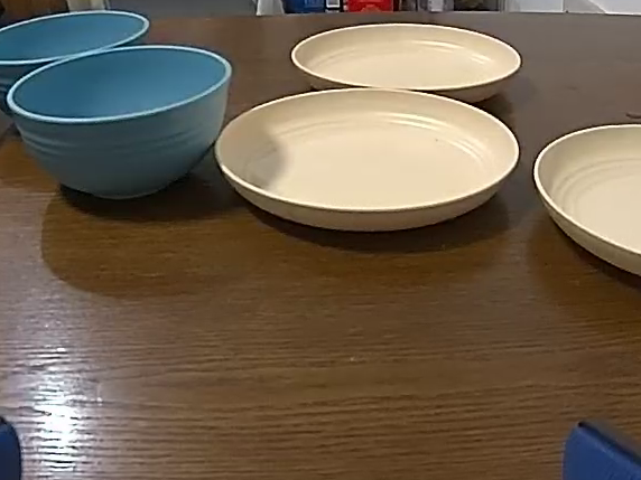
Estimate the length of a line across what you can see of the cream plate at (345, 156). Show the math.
Real size ≈ 19.8 cm
Edges: (217, 159), (518, 159)
Apparent size = 518 - 217 = 301 px
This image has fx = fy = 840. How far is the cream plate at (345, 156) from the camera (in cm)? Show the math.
Distance = focal length × real size / apparent size = 840 × 19.8 / 301 = 55.3 cm
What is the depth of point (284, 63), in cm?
80.3
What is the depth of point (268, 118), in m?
0.614
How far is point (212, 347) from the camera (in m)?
0.407
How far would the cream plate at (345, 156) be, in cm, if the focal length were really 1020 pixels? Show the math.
Distance = focal length × real size / apparent size = 1020 × 19.8 / 301 = 67.1 cm
